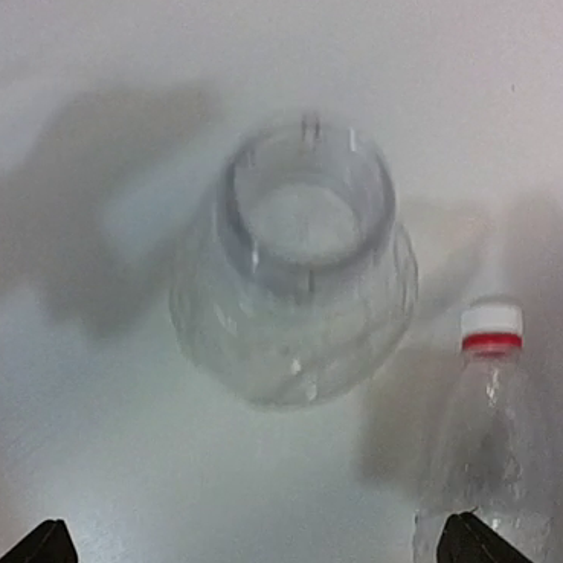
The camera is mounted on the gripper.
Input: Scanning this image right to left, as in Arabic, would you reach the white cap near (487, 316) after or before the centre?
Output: Before.
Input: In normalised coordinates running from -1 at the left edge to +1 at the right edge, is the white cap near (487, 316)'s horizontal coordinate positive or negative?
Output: Positive.
